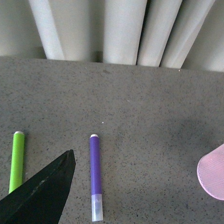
<question>Give the end-effector-frame move to the purple pen located at 95,173, all three parts.</question>
<answer>Should be 67mm left, 152mm down and 135mm forward.</answer>
